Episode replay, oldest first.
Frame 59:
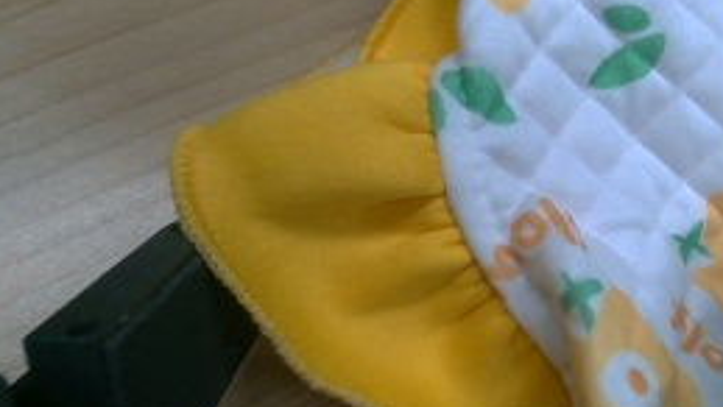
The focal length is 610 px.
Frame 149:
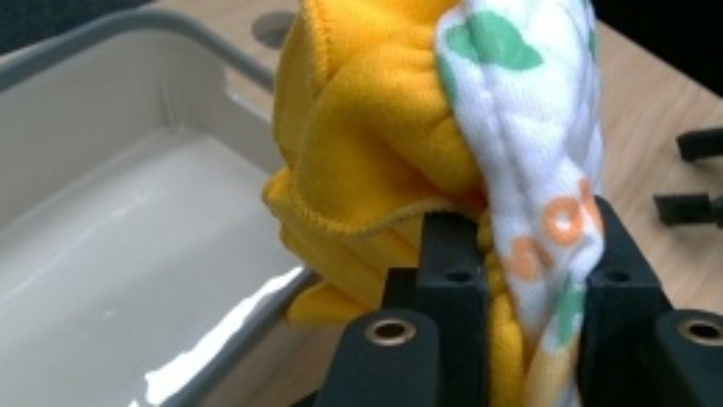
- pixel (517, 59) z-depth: 8.4 cm.
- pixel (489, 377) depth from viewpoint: 8.3 cm.
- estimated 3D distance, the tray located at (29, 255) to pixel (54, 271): 1.8 cm.
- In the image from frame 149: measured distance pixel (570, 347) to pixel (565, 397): 0.7 cm.
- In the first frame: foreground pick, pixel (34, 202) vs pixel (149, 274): Pixel (149, 274).
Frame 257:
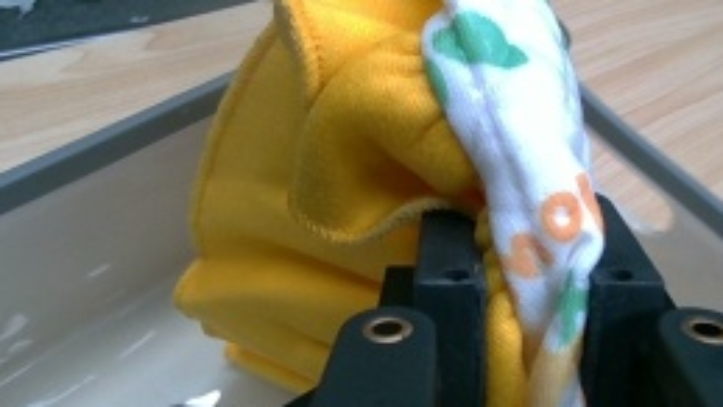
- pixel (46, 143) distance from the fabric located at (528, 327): 27.0 cm.
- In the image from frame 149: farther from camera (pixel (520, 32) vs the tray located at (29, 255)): The tray located at (29, 255).
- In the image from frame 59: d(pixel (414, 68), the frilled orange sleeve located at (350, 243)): 2.6 cm.
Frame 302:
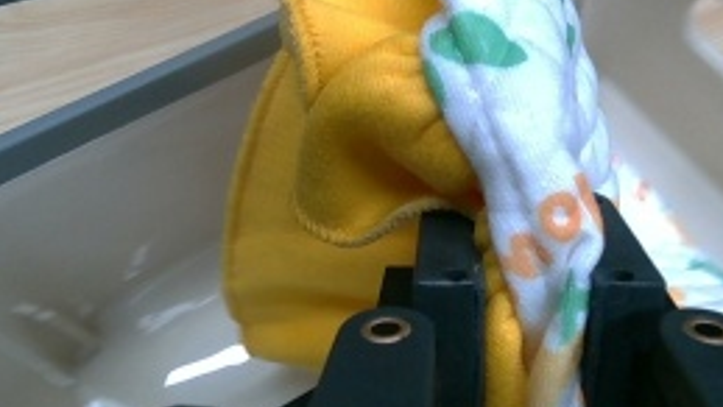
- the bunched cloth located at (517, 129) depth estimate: 8.0 cm.
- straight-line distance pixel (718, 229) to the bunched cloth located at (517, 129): 20.9 cm.
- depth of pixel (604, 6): 24.6 cm.
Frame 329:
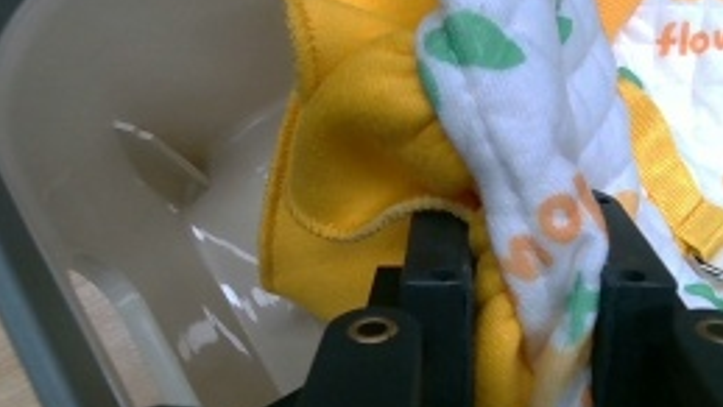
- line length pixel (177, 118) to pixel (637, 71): 12.3 cm.
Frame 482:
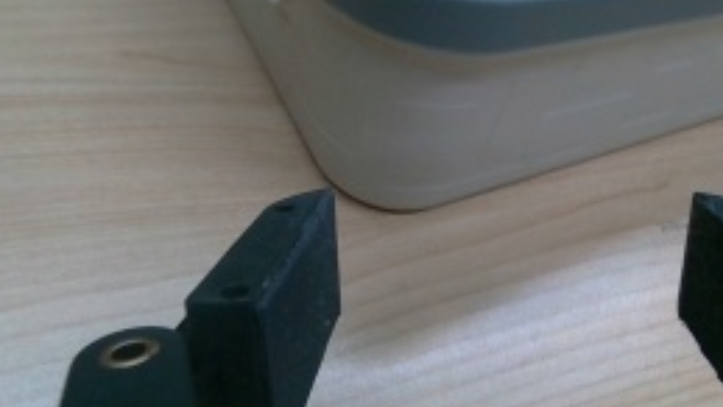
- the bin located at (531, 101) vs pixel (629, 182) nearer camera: The bin located at (531, 101).
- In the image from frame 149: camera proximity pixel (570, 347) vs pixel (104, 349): Pixel (570, 347).
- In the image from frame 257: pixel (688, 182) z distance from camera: 21.4 cm.
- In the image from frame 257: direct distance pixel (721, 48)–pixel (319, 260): 40.4 cm.
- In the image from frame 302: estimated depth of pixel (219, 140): 19.5 cm.
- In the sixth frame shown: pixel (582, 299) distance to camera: 19.0 cm.
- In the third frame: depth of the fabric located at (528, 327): 8.2 cm.
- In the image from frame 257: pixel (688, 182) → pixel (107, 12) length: 116.1 cm.
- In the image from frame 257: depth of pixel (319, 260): 13.3 cm.
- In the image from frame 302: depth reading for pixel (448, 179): 9.0 cm.
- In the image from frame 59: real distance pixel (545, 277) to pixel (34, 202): 8.9 cm.
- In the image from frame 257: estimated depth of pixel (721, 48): 40.6 cm.
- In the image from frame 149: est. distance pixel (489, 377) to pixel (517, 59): 4.5 cm.
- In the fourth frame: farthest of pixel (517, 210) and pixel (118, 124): Pixel (118, 124).
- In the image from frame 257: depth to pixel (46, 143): 29.3 cm.
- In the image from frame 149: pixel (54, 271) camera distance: 35.6 cm.
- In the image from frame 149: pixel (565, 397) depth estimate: 7.6 cm.
